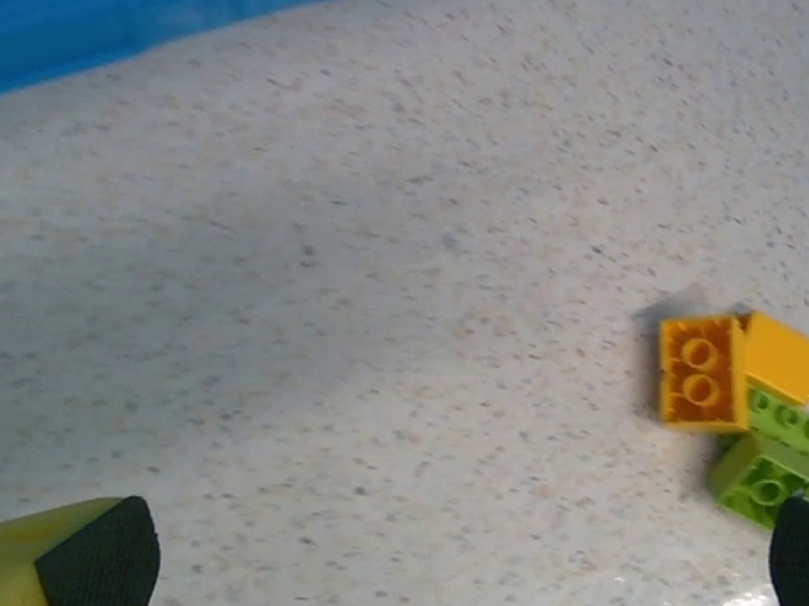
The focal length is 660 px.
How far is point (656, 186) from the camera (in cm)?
33.5
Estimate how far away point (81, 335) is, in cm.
26.3
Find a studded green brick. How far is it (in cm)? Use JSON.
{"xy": [776, 419], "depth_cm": 30.0}
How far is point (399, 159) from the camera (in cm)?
31.2
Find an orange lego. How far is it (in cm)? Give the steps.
Pixel: (703, 394)
Endpoints: (704, 318), (704, 431)
Span in the image = 431 - 318 = 113 px
Real span ≈ 5.0 cm
Distance from the camera = focal length · real span / span in the image = 660 · 5.0 / 113 = 29.2 cm
